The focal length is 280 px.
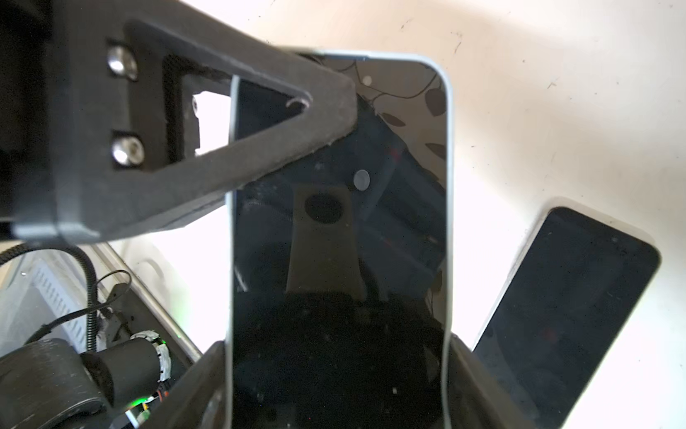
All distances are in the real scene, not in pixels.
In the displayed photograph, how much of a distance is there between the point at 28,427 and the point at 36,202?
248 millimetres

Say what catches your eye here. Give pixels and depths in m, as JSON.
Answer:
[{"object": "spare handset", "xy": [563, 321], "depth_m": 0.214}, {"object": "phone", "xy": [340, 236], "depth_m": 0.088}]

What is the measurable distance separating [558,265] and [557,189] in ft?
0.181

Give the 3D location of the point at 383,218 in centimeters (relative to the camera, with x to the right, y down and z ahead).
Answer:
(1.3, 0.1, 8.9)

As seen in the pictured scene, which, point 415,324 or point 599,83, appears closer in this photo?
point 415,324

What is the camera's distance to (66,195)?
6.2 cm

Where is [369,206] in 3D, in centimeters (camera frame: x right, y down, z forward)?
(0.8, -0.3, 8.9)

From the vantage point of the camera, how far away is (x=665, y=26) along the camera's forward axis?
0.205 metres

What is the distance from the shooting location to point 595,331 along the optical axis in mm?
208

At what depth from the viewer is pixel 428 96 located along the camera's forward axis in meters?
0.092

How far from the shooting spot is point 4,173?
0.061m

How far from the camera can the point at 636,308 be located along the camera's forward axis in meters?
0.208

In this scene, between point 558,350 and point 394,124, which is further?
point 558,350

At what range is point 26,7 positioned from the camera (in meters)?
0.055

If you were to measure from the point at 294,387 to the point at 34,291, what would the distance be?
550mm

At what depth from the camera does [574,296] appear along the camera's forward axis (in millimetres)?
212

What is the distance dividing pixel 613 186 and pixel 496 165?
78mm

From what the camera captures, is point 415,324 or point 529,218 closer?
point 415,324
